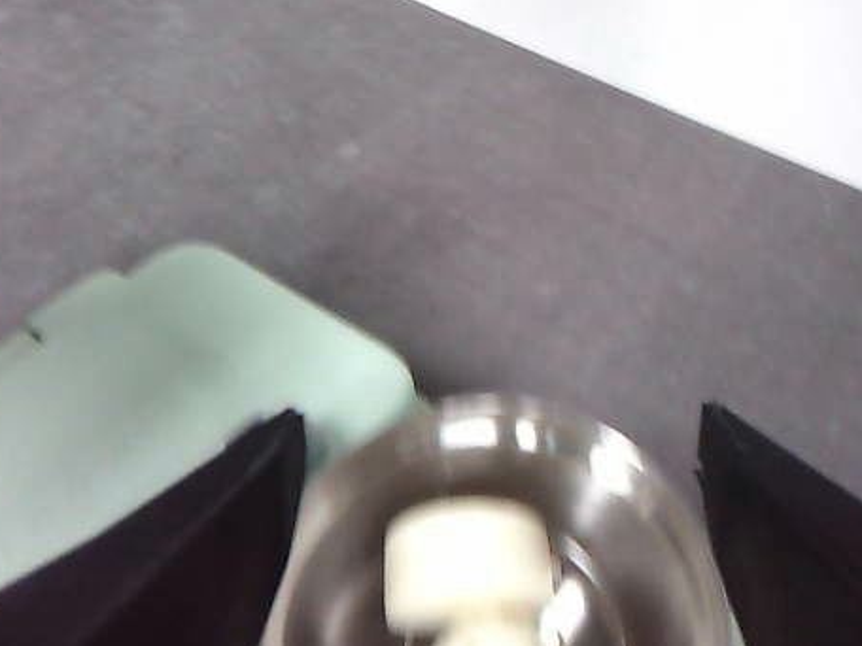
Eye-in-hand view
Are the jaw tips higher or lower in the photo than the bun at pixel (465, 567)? higher
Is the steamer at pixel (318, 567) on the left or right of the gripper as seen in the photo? left
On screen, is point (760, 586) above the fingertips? no
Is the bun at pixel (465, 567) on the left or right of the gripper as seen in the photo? left
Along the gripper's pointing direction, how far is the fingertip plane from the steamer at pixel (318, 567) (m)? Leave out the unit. 0.132
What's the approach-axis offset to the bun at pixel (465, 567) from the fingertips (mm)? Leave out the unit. 132
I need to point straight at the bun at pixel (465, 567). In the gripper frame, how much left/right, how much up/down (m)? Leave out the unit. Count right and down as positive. [-0.013, 0.146]
